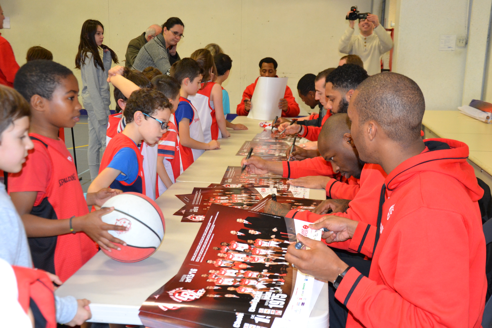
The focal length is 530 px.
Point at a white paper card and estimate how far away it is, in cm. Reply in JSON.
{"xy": [267, 98], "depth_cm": 421.0}
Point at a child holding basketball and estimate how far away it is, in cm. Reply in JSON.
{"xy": [57, 178], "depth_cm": 207.4}
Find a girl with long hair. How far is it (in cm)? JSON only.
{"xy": [94, 87], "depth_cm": 425.9}
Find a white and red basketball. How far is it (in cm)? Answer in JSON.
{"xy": [137, 225], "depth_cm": 188.7}
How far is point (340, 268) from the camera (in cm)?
179.8
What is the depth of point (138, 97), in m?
2.420
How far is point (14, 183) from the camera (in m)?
1.927
